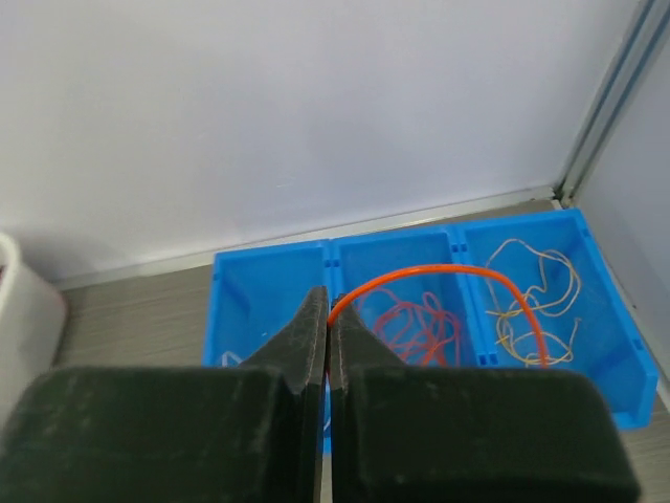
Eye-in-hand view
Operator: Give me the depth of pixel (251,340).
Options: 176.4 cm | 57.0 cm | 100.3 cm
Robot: 57.0 cm
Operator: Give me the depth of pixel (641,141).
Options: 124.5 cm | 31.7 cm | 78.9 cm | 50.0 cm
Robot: 50.0 cm
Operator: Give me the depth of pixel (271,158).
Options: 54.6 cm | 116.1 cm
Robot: 54.6 cm
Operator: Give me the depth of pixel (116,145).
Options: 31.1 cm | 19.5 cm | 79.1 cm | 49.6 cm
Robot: 49.6 cm
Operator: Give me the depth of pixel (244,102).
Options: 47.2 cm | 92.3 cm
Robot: 47.2 cm
